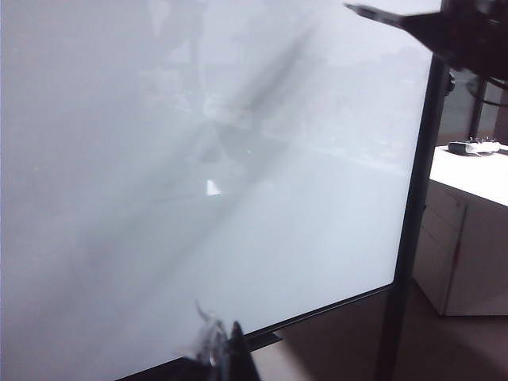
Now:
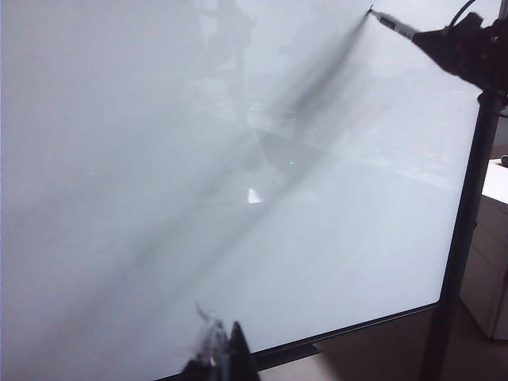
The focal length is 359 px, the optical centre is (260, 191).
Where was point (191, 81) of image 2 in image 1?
[143, 71]
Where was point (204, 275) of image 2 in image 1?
[165, 271]
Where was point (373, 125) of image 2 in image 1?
[328, 115]
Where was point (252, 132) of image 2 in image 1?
[209, 123]
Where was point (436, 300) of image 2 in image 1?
[391, 281]
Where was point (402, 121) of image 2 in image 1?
[355, 111]
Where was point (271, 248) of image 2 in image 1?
[232, 240]
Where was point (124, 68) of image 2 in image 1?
[69, 58]
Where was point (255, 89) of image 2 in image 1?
[210, 80]
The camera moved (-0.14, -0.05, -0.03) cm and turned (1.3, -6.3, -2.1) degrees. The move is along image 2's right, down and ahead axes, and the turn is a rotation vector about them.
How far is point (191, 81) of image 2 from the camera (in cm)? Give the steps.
Match in image 1: (143, 71)
Lens distortion: small
With the camera's turn undone = (143, 71) rotated by (-1.3, 6.3, 2.1) degrees = (190, 80)
Parallax in x = 190 - 191 = -1 px, too small to triangulate
Depth ≈ 44.3 cm
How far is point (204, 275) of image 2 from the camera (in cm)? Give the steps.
Match in image 1: (165, 271)
Lens distortion: small
With the camera's turn undone = (165, 271) rotated by (-1.3, 6.3, 2.1) degrees = (203, 275)
Parallax in x = 203 - 204 = -1 px, too small to triangulate
Depth ≈ 53.7 cm
